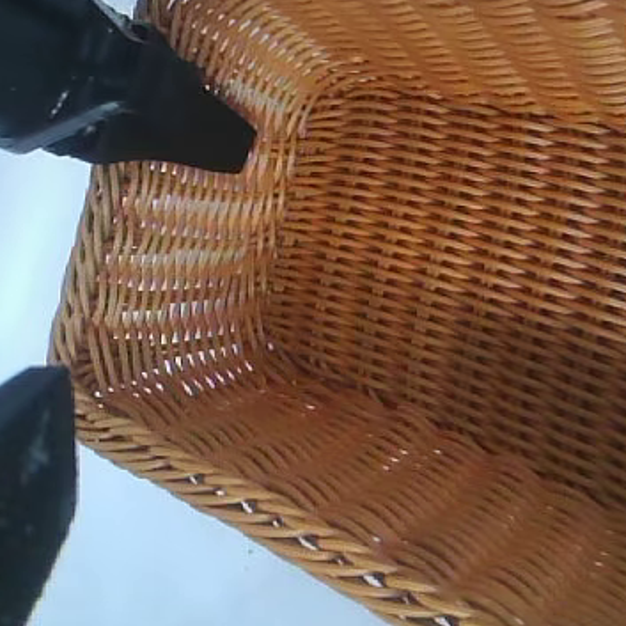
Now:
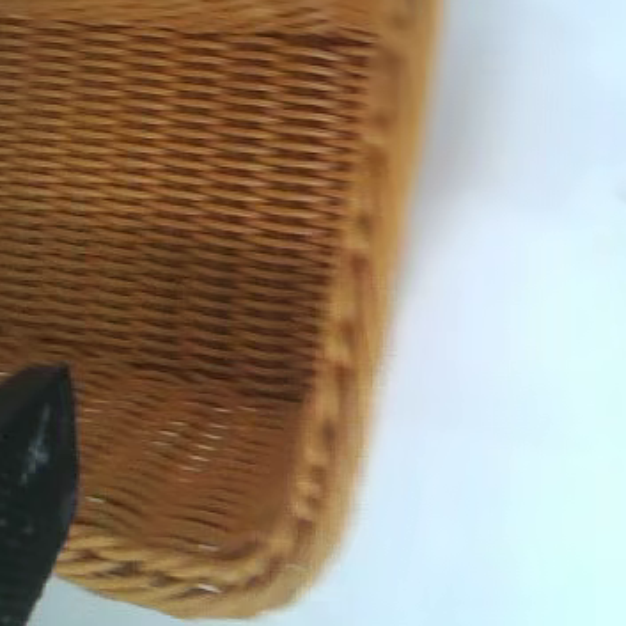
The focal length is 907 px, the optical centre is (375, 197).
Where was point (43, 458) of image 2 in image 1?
on the gripper
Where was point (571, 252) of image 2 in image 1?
out of view
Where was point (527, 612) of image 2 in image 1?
out of view
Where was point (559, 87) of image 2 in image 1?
out of view
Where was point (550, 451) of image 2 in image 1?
out of view
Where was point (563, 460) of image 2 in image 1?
out of view
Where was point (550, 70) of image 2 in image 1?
out of view
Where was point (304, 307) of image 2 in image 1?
out of view
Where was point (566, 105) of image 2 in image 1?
out of view
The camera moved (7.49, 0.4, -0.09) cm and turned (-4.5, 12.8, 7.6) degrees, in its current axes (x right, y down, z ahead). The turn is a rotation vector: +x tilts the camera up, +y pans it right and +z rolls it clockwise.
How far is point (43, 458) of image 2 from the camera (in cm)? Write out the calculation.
Match in image 1: it moves with the camera, so can't triangulate
Depth ≈ 10.9 cm
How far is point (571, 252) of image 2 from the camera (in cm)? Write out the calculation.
Match in image 1: out of view, so can't triangulate
Depth ≈ 26.8 cm
